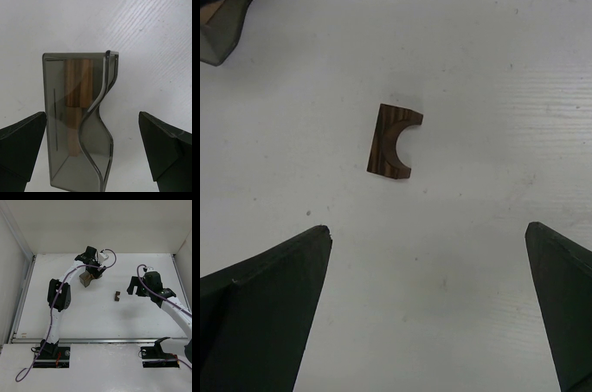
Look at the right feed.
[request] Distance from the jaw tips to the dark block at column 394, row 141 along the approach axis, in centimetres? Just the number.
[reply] 15.1
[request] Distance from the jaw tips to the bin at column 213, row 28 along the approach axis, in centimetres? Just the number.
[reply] 28.9
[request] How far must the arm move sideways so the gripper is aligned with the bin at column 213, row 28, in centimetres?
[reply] left: 24.0
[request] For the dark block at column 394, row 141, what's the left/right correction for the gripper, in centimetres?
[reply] left: 3.4
